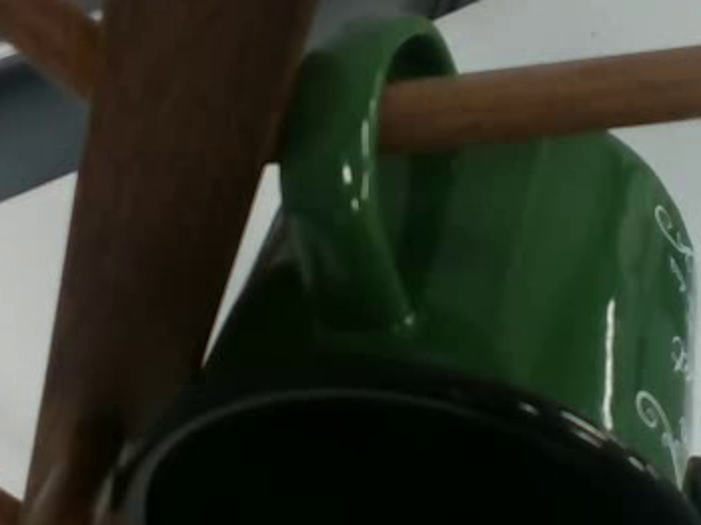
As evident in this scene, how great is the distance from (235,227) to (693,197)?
19.64 inches

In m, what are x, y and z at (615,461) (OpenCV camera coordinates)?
(0.030, 0.023, 0.134)

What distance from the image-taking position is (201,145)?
0.148 meters

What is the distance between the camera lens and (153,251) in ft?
0.537

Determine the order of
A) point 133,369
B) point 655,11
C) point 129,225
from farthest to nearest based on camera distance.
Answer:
point 655,11 → point 133,369 → point 129,225

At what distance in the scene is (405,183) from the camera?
160mm

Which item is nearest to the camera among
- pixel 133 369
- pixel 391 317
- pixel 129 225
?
pixel 391 317

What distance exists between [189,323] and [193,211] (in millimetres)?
24

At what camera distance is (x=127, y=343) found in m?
0.180

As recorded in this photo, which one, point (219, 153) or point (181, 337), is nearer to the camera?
point (219, 153)

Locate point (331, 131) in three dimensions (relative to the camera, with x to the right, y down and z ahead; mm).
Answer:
(-2, -14, 134)

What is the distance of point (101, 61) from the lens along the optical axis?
14.4cm

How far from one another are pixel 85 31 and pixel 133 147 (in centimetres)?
1.6

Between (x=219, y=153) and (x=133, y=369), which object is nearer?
(x=219, y=153)

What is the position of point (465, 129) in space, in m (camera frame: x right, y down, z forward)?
(0.013, -0.016, 0.141)

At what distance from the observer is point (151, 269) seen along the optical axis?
16.7 centimetres

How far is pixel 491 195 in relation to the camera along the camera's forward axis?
160 millimetres

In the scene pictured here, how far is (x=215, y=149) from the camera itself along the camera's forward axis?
0.148 meters

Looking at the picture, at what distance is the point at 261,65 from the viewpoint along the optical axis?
13.7cm

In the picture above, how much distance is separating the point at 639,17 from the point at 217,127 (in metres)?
0.618

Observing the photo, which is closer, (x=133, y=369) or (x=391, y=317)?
(x=391, y=317)

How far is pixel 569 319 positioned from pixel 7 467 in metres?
0.310
